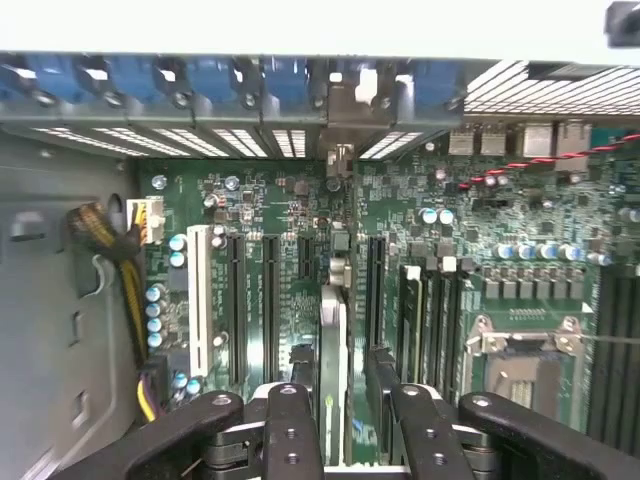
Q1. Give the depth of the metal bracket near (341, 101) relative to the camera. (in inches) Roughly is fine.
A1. That's 5 inches.

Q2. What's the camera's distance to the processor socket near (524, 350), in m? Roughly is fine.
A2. About 0.24 metres from the camera.

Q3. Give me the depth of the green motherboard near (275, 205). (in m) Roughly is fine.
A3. It's 0.23 metres away.

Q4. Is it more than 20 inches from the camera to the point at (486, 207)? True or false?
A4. false

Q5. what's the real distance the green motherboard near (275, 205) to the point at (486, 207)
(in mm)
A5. ~123 millimetres

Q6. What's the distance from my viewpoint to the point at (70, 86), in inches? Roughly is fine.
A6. 4 inches, roughly.

